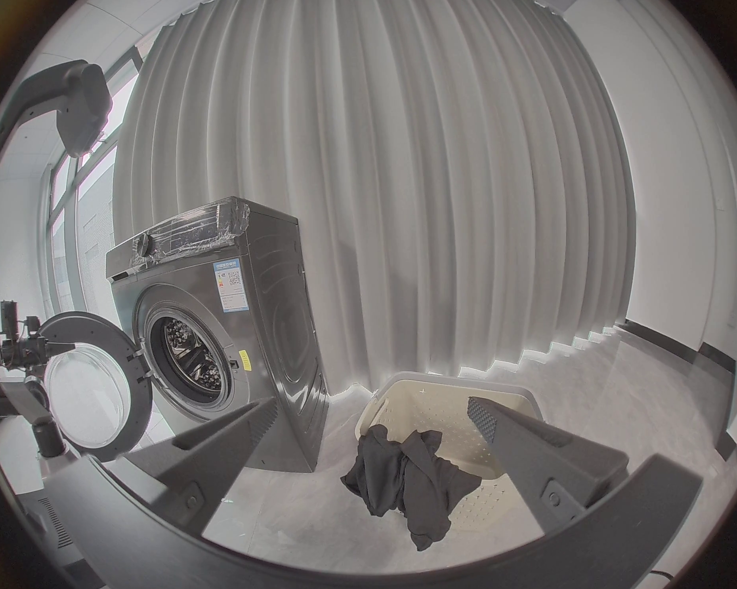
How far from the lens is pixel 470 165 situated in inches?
28.28

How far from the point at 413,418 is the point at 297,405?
350 mm

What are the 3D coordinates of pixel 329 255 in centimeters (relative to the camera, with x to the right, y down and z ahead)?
(-16.2, -16.1, 83.0)

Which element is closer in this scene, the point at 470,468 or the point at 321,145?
the point at 470,468

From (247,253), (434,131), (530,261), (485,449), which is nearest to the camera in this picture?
(247,253)

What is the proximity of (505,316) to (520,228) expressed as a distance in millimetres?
434

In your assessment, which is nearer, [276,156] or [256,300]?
[256,300]

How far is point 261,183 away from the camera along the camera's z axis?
73.4 centimetres

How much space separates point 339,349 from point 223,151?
1065mm

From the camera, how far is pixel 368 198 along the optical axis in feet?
2.511

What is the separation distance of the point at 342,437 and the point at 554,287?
1.244 meters

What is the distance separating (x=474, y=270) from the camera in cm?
85.2

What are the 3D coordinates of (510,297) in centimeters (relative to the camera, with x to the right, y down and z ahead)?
(69.4, 1.2, 88.0)

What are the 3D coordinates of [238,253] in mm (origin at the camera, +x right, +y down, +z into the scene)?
(-262, -84, 370)

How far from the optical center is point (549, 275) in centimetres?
84.4

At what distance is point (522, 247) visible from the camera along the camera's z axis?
0.801 meters

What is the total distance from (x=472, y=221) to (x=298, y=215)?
0.714 meters

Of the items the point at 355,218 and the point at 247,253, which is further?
the point at 355,218

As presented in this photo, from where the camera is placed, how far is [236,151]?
73.6 cm

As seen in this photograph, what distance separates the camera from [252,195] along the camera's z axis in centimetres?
74.0

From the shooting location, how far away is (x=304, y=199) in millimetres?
733

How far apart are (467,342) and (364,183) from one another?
2.807 feet

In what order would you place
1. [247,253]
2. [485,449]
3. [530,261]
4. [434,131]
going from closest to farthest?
[247,253] → [485,449] → [434,131] → [530,261]
